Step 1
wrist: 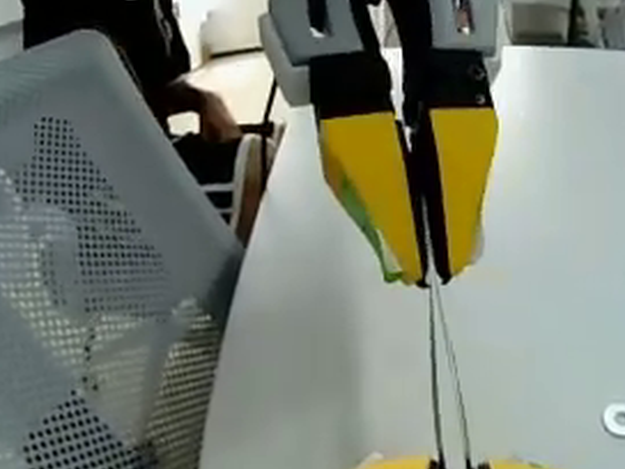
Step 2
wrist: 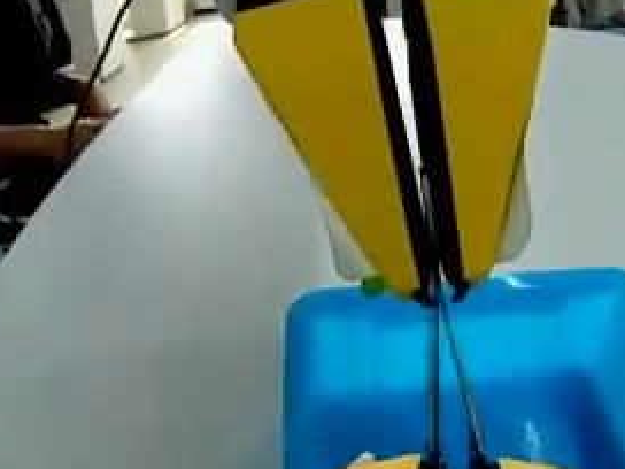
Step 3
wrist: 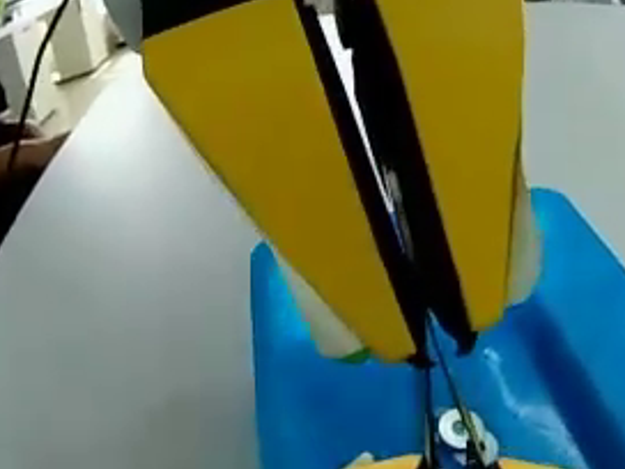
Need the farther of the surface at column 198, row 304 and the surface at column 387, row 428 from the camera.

the surface at column 198, row 304

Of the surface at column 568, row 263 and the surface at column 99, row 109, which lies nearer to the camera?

the surface at column 568, row 263

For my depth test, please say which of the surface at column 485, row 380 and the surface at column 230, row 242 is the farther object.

the surface at column 230, row 242

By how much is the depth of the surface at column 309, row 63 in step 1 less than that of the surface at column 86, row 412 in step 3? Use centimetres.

5.8 centimeters

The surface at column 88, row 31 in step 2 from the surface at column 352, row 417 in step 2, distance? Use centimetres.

around 326.2 centimeters

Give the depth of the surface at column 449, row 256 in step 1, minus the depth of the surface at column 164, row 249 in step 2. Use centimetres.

-15.2 centimeters

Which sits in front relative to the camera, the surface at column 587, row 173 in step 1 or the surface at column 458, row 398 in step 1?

the surface at column 458, row 398 in step 1

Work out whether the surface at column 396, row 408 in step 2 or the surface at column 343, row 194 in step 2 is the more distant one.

the surface at column 396, row 408 in step 2

